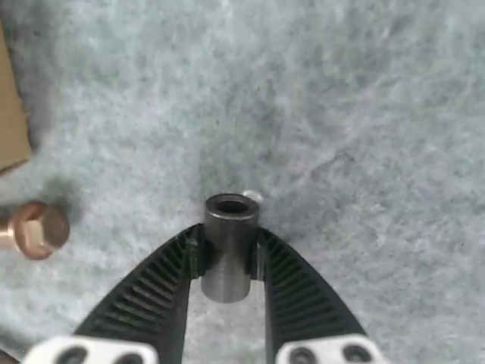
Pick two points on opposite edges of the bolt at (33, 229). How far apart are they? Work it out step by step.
Physical size ≈ 1.8 cm
Edges: (24, 255), (44, 203)
Size in the image = √((44 - 24)² + (255 - 203)²) = 56 px
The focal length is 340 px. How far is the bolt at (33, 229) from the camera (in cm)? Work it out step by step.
Distance from the camera = focal length × physical size / size in the image = 340 × 1.8 / 56 = 10.9 cm
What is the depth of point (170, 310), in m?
0.088
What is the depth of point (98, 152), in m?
0.118
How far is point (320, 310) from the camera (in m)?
0.088
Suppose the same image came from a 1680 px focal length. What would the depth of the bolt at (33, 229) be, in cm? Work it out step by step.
Distance from the camera = focal length × physical size / size in the image = 1680 × 1.8 / 56 = 54.0 cm
